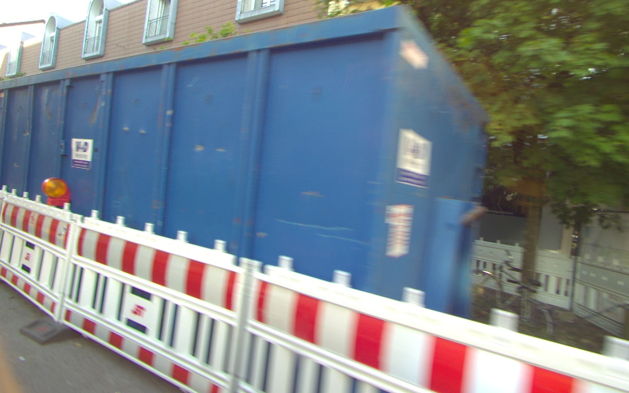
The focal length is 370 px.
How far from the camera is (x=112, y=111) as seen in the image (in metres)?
3.58

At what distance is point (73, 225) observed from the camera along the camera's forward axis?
3.55 m

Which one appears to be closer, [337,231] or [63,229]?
[337,231]

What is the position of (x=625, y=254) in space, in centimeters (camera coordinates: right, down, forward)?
(485, 87, 553)

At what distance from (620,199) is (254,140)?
461cm

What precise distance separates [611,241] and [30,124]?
8.72 m

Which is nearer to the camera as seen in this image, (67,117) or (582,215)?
(67,117)

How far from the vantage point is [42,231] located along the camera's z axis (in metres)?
3.90

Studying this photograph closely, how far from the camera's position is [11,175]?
17.1ft

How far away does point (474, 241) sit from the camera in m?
3.05

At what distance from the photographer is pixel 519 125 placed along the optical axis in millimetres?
3823

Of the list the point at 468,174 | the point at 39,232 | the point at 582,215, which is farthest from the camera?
the point at 582,215

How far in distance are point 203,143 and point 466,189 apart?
2.34m

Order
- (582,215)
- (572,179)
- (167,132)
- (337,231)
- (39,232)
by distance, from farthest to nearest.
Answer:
(582,215) > (572,179) > (39,232) > (167,132) > (337,231)

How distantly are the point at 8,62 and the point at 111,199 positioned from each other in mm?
40253

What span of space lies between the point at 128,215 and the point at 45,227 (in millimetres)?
1205

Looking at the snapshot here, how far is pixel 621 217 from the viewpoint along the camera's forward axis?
554 centimetres

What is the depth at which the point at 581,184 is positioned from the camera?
434 cm

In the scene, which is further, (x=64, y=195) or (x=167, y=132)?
(x=64, y=195)

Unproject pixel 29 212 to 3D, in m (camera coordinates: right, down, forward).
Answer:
(-3.25, 0.17, 4.30)

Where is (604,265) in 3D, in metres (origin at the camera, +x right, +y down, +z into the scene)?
(4.52, 1.04, 5.53)

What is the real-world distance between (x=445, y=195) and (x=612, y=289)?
4.46 metres

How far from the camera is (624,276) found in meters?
5.06
